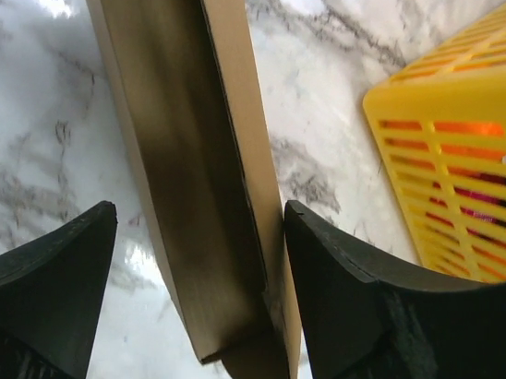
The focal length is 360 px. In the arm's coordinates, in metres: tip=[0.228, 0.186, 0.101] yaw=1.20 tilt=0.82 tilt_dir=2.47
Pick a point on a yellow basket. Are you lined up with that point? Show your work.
Yellow basket: at (438, 116)
Where the gripper would land if lowered straight down: (164, 183)
Error right in the picture ≈ 0.137 m
Error up in the picture ≈ 0.040 m
Picture right, in the arm's axes = (cos(yaw), sin(yaw)) = (cos(1.20), sin(1.20)) = (0.362, 0.932)
Picture up, in the arm's axes = (-sin(yaw), cos(yaw)) = (-0.932, 0.362)
Move = error right × picture right + error up × picture up = 0.137 × (0.362, 0.932) + 0.040 × (-0.932, 0.362) = (0.012, 0.142) m
Goal = tip + move = (0.228, 0.186) + (0.012, 0.142) = (0.240, 0.328) m
Length of the move = √(0.012² + 0.142²) = 0.143 m
Lined up (within 0.02 m)? 0.143 ≥ 0.02, so no
